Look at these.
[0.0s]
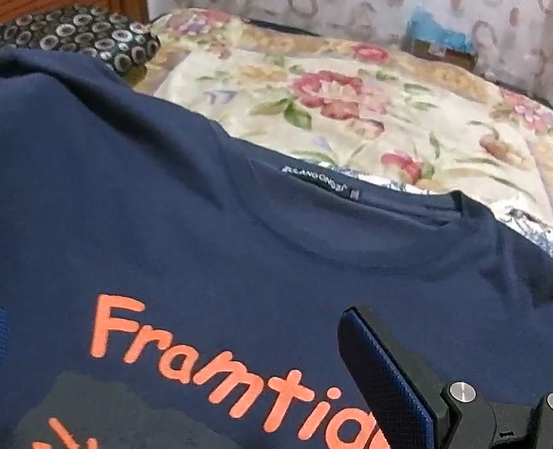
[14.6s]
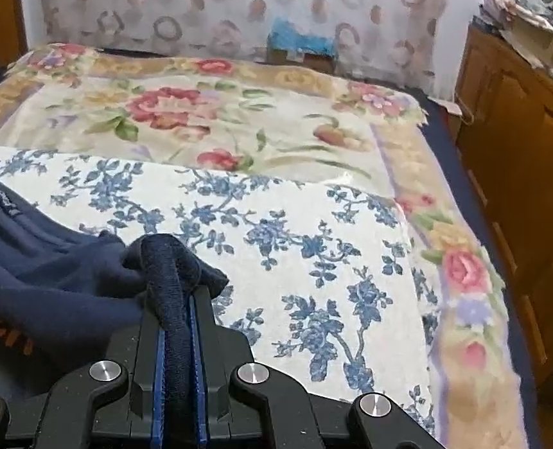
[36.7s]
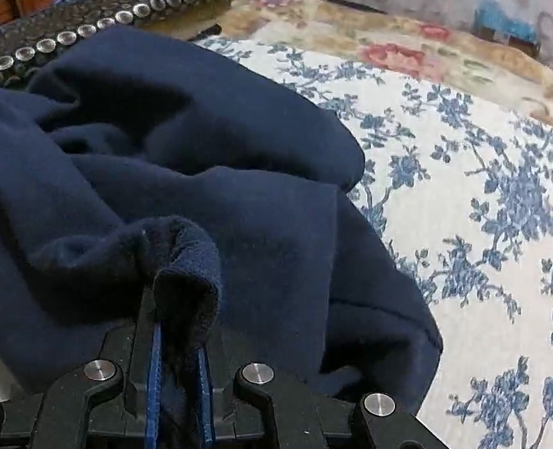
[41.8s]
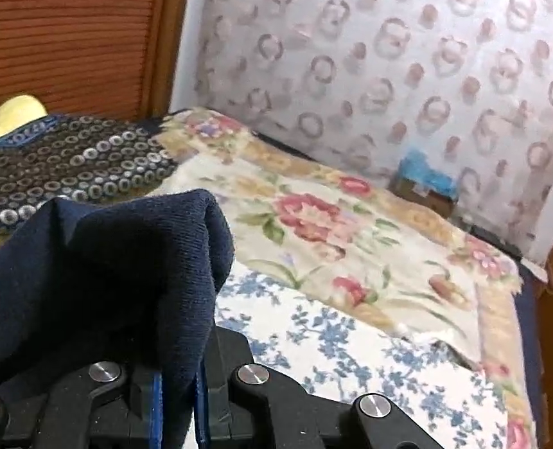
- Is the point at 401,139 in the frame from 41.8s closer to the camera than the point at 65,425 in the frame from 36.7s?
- No.
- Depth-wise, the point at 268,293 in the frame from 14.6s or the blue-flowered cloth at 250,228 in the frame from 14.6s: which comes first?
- The point at 268,293 in the frame from 14.6s.
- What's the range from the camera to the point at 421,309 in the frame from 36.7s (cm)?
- Approximately 14.0 cm.
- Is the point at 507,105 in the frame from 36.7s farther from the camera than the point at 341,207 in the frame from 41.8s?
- No.
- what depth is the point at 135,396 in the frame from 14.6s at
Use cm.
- Approximately 6.9 cm.
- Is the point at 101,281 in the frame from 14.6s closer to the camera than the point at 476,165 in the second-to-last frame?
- Yes.
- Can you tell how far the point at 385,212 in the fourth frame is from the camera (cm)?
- Approximately 132.7 cm.
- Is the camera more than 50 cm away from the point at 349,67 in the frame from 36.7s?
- No.
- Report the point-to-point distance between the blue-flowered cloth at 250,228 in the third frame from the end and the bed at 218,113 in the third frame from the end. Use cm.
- Approximately 80.6 cm.
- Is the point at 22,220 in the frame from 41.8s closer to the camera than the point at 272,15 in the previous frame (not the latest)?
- Yes.
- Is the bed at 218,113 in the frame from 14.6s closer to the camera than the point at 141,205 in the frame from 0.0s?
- No.
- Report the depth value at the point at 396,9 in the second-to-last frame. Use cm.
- Approximately 179.3 cm.
